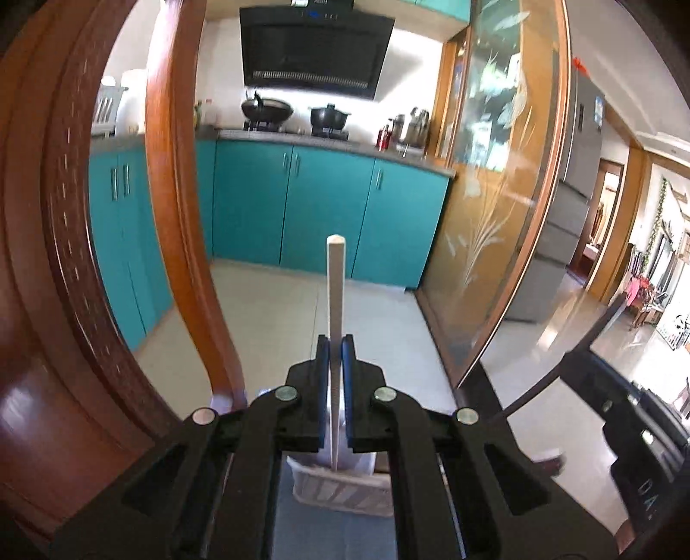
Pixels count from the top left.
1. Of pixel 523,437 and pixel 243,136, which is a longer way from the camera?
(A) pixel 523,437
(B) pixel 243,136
B
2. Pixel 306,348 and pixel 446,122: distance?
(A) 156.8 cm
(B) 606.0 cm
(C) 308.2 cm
A
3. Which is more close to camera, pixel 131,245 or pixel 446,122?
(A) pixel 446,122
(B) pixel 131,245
B
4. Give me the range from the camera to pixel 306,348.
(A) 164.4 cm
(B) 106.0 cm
B
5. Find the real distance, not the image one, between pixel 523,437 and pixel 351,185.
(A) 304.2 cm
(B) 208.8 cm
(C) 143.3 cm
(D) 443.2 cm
C
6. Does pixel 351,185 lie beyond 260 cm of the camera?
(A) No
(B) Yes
A
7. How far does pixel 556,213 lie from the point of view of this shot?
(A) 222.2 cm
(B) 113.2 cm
B
